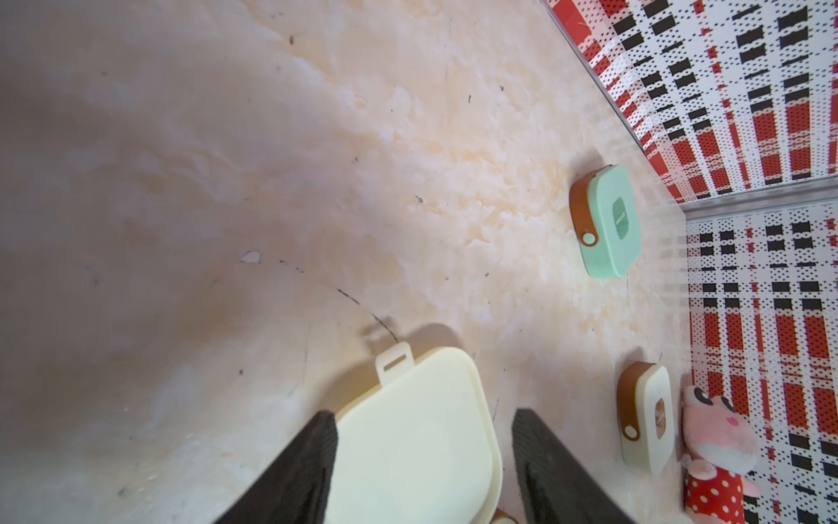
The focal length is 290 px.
From the fingertips, how far forward (along the gripper axis) is the lid located at [417, 461]? Tell me briefly. Close to 0.037 metres.
Is the mint green case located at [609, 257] beyond where the jaws end up after a 0.31 metres advance along their pointing direction? Write 1 for yes and 0 for no. 0
Say whether I should move up or down, in my camera's view, to point at the lid located at [417, 461]. Answer in a sentence. It has to go down to point at the lid located at [417, 461].
how much left or right till im lined up with the mint green case
Tell me briefly. Should be 0.189 metres right.
